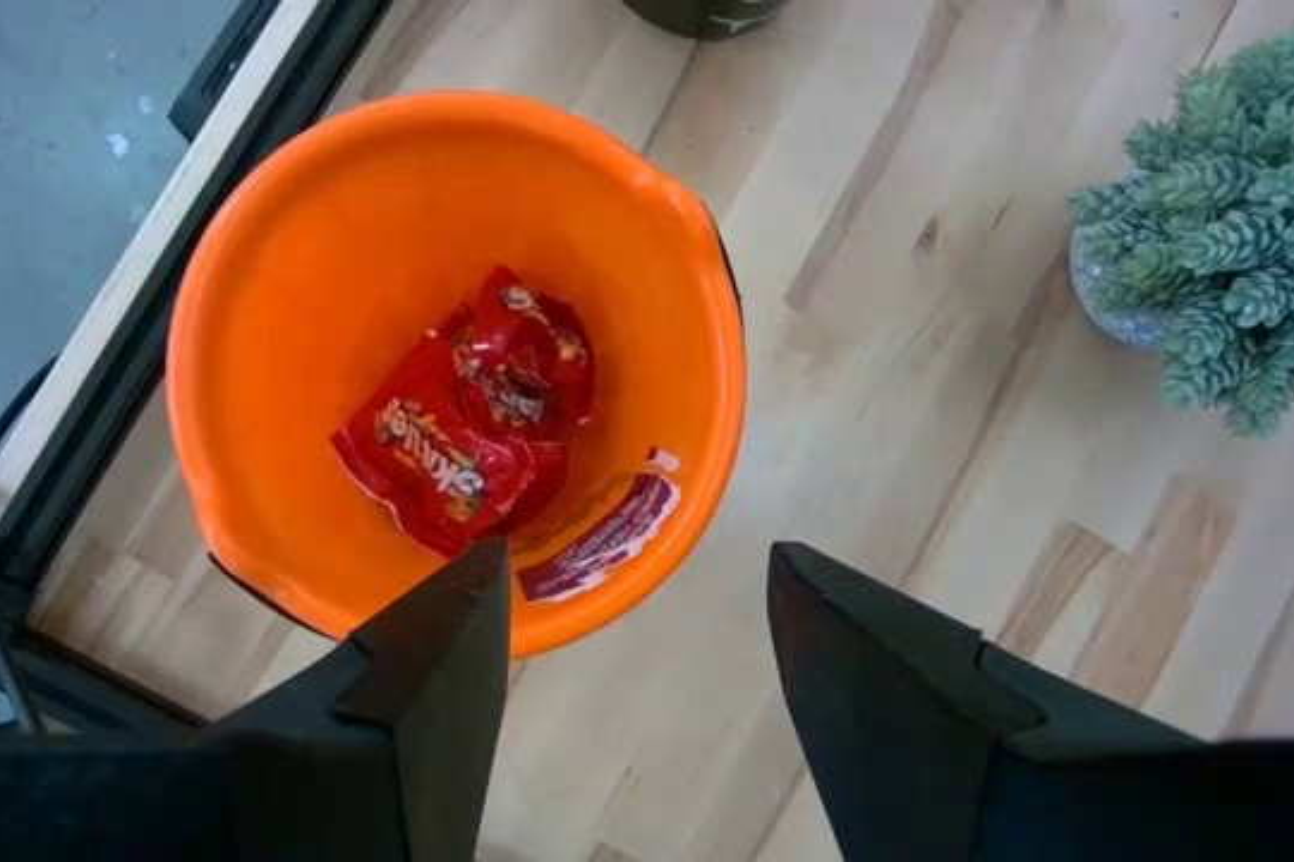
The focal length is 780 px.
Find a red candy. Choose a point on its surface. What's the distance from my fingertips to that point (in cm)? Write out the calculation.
Where the fingertips would meet: pixel (644, 574), depth ≈ 11.0 cm
Red candy: pixel (451, 451), depth ≈ 29.8 cm
Ahead = object depth - fingertip depth = 29.8 - 11.0 = 18.8 cm
Right of the fingertips ≈ -5.6 cm
Down from the fingertips ≈ -1.4 cm
Straight-line distance = √(ahead² + right² + down²) = √(18.8² + (-5.6)² + (-1.4)²) = 19.7 cm
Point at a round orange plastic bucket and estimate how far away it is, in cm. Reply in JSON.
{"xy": [434, 187], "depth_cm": 25.7}
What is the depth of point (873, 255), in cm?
37.8
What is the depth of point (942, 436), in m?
0.379
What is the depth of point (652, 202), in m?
0.229
